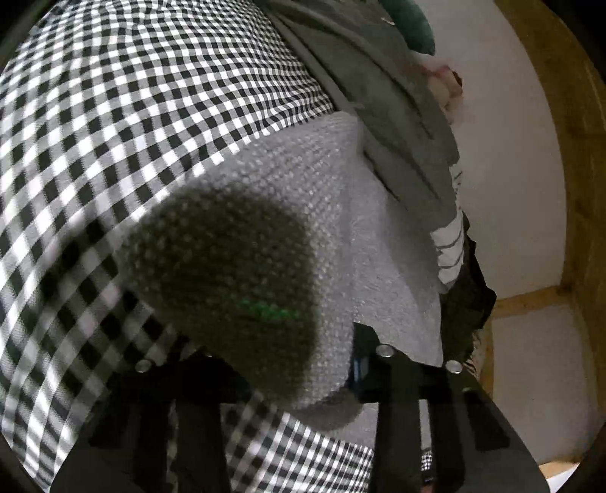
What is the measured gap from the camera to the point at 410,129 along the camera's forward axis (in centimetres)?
29.6

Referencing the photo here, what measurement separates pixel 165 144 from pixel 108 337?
3.80 inches

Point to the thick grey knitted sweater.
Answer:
(295, 197)

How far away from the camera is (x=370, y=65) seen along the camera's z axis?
0.780ft

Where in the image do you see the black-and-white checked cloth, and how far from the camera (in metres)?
(144, 113), 0.086 metres

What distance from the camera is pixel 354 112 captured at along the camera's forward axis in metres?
0.29

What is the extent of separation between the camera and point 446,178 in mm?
357

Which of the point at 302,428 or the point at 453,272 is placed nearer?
the point at 302,428

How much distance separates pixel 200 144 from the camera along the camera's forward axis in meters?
0.12

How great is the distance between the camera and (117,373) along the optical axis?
0.06 m

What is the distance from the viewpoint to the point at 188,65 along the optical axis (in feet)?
0.37

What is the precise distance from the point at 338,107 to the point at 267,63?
133 millimetres

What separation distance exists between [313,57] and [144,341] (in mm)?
366

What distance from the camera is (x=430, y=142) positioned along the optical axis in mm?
315

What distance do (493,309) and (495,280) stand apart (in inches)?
8.78

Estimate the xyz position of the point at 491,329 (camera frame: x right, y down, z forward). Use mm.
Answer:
(1211, 488, 1060)

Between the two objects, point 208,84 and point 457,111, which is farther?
point 457,111

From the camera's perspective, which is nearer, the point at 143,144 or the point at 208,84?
the point at 143,144

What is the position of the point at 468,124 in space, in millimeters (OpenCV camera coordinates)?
(756, -583, 737)
